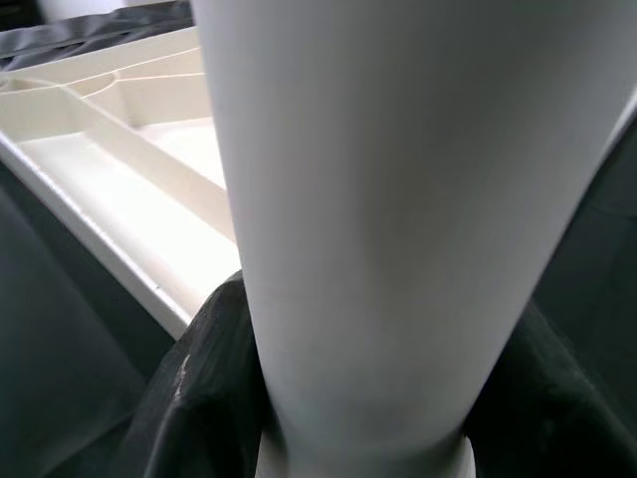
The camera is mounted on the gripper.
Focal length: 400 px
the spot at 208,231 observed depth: 19.2 cm
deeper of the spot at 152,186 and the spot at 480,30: the spot at 152,186
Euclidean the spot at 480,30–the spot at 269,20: 2.1 cm
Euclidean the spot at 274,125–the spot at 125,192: 19.4 cm
